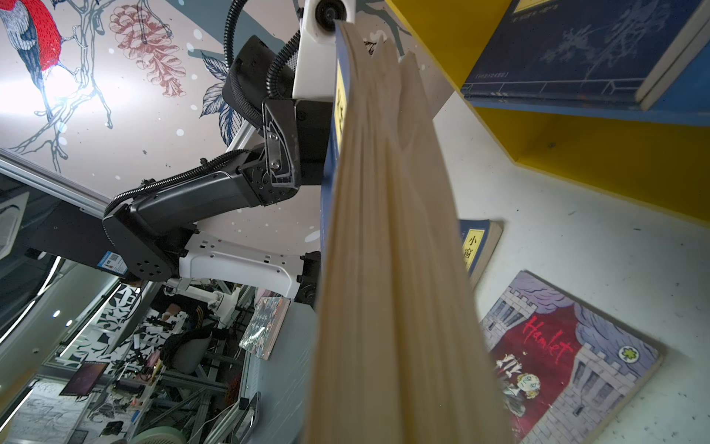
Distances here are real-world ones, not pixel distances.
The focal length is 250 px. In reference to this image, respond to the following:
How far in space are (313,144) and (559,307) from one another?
29.5 cm

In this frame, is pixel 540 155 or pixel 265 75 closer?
pixel 265 75

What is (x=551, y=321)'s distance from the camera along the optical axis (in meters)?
0.262

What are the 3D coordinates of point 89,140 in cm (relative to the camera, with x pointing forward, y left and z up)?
(58.1, 61.8, 16.9)

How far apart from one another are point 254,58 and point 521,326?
394 millimetres

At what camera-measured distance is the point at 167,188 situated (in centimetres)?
34.3

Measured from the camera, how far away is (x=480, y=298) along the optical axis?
0.341 meters

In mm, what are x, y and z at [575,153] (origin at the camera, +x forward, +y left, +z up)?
(320, -285, 77)

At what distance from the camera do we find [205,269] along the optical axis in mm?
405

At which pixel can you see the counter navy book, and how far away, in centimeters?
(477, 245), 36.0 centimeters

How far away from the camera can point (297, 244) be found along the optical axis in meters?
0.811

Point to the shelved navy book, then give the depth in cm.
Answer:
[575, 49], 20.0 cm

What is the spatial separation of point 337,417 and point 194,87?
28.69 inches

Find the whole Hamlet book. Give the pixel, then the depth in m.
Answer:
[565,361], 0.239 m

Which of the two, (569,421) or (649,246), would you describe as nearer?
(569,421)

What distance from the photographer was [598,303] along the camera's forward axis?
0.247 meters

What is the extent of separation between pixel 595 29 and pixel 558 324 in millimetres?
249

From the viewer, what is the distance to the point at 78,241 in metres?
0.698

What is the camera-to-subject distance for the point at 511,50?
263 millimetres

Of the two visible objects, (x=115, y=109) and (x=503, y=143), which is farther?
(x=115, y=109)
